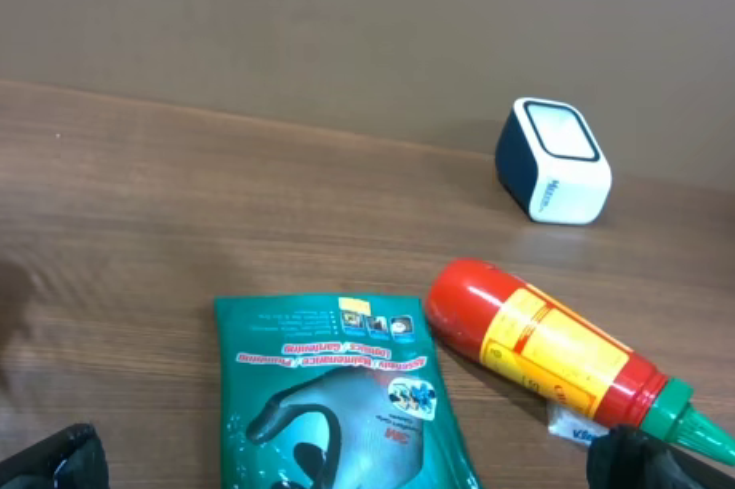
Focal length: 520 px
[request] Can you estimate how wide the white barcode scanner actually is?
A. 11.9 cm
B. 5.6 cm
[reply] A. 11.9 cm
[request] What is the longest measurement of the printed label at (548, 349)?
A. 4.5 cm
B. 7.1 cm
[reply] B. 7.1 cm
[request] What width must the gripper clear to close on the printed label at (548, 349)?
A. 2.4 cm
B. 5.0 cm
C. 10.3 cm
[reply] B. 5.0 cm
